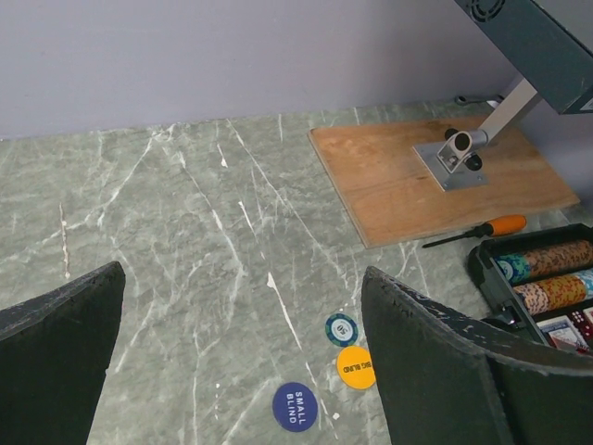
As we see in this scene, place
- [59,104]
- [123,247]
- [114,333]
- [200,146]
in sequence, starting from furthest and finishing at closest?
1. [200,146]
2. [59,104]
3. [123,247]
4. [114,333]

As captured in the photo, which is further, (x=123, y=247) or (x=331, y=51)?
(x=331, y=51)

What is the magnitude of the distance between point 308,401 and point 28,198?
1.321 feet

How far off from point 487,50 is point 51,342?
2.806 ft

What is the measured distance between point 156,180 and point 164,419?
0.296 m

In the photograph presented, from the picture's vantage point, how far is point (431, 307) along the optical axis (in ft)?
0.344

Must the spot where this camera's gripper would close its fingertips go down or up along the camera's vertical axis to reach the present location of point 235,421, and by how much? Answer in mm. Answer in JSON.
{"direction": "down", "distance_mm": 178}

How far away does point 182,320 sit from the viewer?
43.0cm

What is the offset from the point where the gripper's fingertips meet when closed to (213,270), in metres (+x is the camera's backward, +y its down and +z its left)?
(-0.326, 0.039, 0.080)

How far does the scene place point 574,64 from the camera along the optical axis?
1.063 ft

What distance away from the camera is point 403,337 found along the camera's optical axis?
107 millimetres

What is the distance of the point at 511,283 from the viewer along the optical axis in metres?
0.557

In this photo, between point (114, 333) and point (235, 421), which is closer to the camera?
point (114, 333)

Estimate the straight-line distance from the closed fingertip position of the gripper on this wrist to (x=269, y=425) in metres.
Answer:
0.310

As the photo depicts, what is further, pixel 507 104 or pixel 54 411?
pixel 507 104

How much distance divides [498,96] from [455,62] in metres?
0.202

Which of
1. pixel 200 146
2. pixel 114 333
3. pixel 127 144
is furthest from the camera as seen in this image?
pixel 200 146

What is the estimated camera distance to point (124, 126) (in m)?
0.558

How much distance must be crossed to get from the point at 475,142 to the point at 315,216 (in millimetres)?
278

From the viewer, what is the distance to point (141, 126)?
0.569 meters

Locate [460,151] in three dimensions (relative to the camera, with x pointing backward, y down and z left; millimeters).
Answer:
(-646, -110, -253)

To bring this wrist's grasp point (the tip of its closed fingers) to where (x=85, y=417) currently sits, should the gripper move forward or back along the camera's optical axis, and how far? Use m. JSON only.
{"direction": "back", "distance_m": 0.038}

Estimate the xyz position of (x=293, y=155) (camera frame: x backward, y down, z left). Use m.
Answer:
(-0.621, -0.103, 0.007)

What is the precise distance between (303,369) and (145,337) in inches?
6.82

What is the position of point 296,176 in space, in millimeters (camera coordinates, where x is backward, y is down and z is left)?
(-598, -68, 1)

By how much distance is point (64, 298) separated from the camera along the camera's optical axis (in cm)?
9.9

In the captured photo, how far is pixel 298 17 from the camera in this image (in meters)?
0.536
